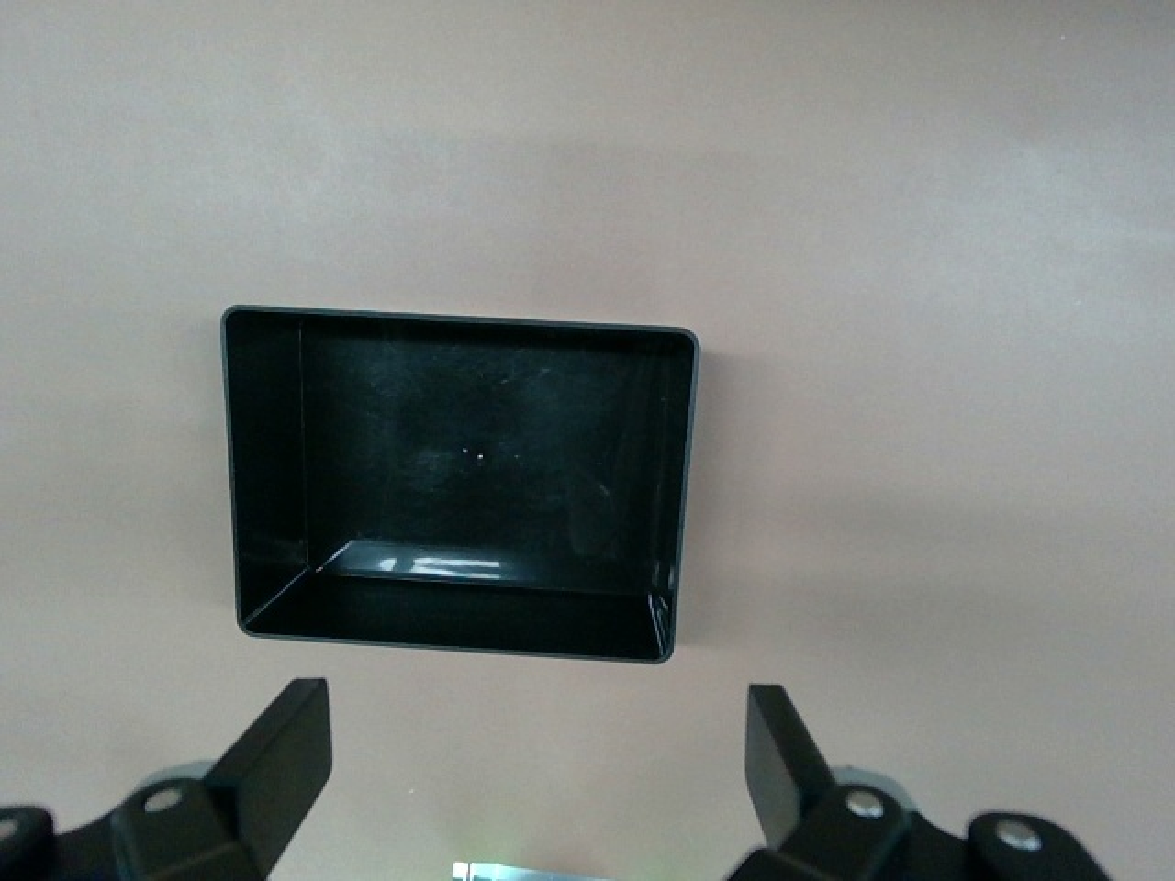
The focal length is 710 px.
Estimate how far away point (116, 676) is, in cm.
63.5
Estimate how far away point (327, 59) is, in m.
0.531
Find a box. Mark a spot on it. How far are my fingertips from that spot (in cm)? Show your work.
Where the fingertips would meet: pixel (545, 702), depth ≈ 16.4 cm
Box: pixel (454, 481), depth ≈ 59.2 cm
Ahead = object depth - fingertip depth = 59.2 - 16.4 = 42.8 cm
Right of the fingertips ≈ -10.4 cm
Down from the fingertips ≈ -2.8 cm
Distance = sqrt(ahead^2 + right^2 + down^2) = sqrt(42.8^2 + (-10.4)^2 + (-2.8)^2) = 44.1 cm
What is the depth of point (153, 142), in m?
0.546
